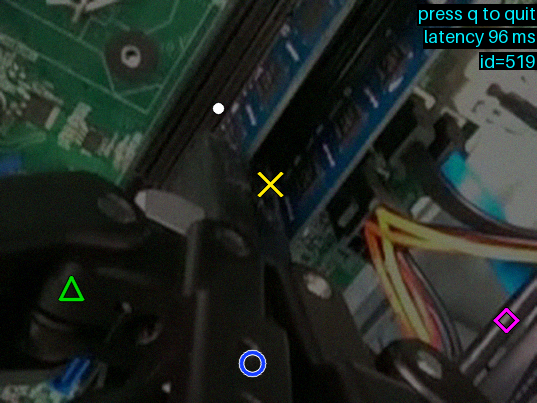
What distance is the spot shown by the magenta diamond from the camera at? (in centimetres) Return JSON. {"result_cm": 16.7}
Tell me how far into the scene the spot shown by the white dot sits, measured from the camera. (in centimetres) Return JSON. {"result_cm": 18.3}
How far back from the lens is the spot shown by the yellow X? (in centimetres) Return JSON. {"result_cm": 16.1}
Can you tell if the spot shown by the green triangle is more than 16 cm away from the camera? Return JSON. {"result": false}
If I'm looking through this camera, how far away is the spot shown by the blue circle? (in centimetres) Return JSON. {"result_cm": 9.4}
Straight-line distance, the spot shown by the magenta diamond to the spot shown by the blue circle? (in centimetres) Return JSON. {"result_cm": 8.9}
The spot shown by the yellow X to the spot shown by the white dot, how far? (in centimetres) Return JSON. {"result_cm": 3.1}
